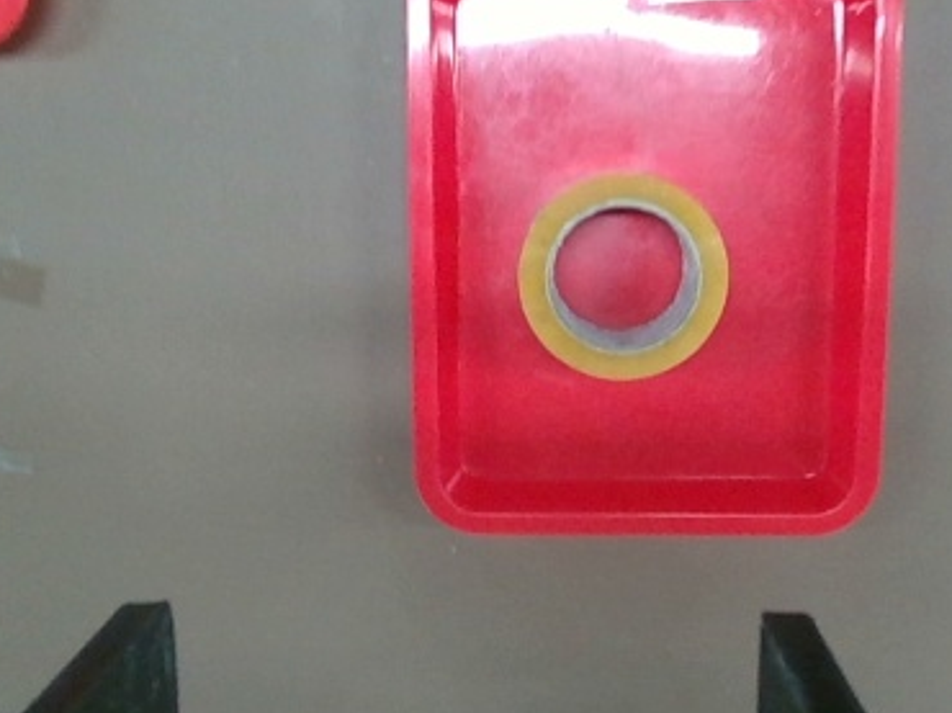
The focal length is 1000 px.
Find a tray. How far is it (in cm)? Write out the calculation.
Pixel: (485, 397)
Opposite edges: (410, 234), (894, 234)
Span in pixels = 894 - 410 = 484 px
Physical span: about 26.4 cm
Distance = focal length * physical span / span in pixels = 1000 * 26.4 / 484 = 54.5 cm
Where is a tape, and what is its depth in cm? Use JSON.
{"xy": [623, 276], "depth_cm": 57.9}
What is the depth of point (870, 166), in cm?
53.9
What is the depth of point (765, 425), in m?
0.59
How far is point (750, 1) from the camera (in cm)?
55.3
